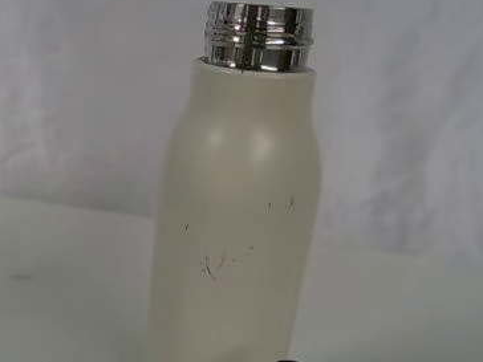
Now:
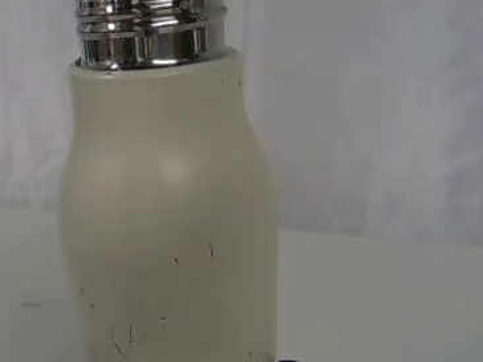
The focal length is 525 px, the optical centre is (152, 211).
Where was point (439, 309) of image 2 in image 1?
[370, 297]
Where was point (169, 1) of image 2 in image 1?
[281, 29]
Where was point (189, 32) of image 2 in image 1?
[289, 51]
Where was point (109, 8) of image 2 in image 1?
[237, 26]
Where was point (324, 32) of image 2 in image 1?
hidden
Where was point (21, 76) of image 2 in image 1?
[5, 69]
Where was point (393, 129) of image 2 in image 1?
[334, 151]
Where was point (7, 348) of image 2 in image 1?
[5, 313]
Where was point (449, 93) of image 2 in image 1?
[380, 126]
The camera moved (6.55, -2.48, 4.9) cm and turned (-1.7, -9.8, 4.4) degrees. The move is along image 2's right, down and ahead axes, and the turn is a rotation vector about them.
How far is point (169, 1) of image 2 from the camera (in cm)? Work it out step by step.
Same point in image 1: (281, 29)
Lens distortion: small
With the camera's turn undone = (281, 29) rotated by (1.7, 9.8, -4.4) degrees = (367, -13)
Parallax in x = 367 - 169 = 198 px
Pixels from centre = 367 - 152 = 215 px
Depth = (focal length * move right - pixels from centre * move ahead) / parallax = (525 * 6.55 - 215 * 4.9) / 198 = (3438.75 - 1053.5) / 198 = 2385.25 / 198 = 12.0 cm
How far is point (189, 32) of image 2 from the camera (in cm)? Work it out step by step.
Same point in image 1: (289, 51)
Lens distortion: small
With the camera's turn undone = (289, 51) rotated by (1.7, 9.8, -4.4) degrees = (378, 9)
Parallax in x = 378 - 189 = 189 px
Pixels from centre = 378 - 152 = 226 px
Depth = (focal length * move right - pixels from centre * move ahead) / parallax = (525 * 6.55 - 226 * 4.9) / 189 = (3438.75 - 1107.4) / 189 = 2331.35 / 189 = 12.3 cm
